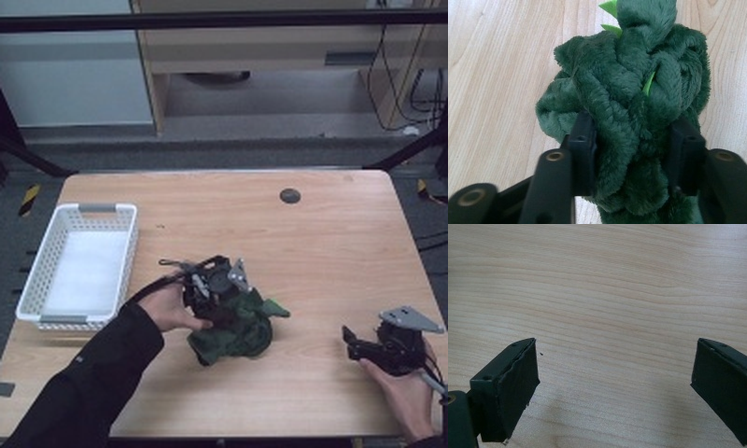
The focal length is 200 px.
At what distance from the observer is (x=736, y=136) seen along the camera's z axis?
6.22 inches

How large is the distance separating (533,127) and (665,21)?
13.9 centimetres

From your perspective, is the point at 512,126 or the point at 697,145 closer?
the point at 697,145

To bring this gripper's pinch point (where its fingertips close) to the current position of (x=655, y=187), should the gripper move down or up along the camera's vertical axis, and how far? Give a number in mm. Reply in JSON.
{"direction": "down", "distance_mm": 25}

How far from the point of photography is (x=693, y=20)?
0.565ft

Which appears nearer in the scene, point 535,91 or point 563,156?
point 563,156

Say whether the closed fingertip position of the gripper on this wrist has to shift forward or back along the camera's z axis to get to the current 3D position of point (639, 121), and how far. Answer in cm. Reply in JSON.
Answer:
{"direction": "back", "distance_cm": 2.7}

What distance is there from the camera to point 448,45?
0.205 meters

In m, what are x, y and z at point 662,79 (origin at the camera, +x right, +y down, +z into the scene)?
(0.028, -0.014, 0.088)

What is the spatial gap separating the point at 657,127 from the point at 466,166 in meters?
0.183

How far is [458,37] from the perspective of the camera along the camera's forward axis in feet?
0.670

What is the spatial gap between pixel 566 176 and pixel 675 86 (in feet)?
0.191

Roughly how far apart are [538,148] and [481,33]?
125 mm

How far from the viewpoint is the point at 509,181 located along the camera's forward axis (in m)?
0.182

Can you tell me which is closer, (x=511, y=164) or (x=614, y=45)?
(x=614, y=45)

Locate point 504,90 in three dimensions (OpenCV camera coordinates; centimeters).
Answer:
(-8.6, -2.0, 19.2)

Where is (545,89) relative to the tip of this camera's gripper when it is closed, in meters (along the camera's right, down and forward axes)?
(-0.061, -0.028, 0.073)

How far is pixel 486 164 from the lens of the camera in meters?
0.187

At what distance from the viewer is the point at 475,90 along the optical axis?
0.196 meters

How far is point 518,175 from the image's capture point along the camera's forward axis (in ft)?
0.594

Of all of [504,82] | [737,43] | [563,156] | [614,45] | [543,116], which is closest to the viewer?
[563,156]

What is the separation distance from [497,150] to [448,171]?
0.169 ft

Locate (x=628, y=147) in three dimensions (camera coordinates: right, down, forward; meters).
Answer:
(0.013, 0.015, 0.085)

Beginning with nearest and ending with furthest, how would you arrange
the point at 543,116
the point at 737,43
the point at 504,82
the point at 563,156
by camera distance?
the point at 563,156
the point at 543,116
the point at 737,43
the point at 504,82

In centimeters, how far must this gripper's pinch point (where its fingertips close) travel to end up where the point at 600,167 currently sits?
3.3

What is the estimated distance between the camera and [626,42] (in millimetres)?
92

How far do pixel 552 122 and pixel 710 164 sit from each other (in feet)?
0.310
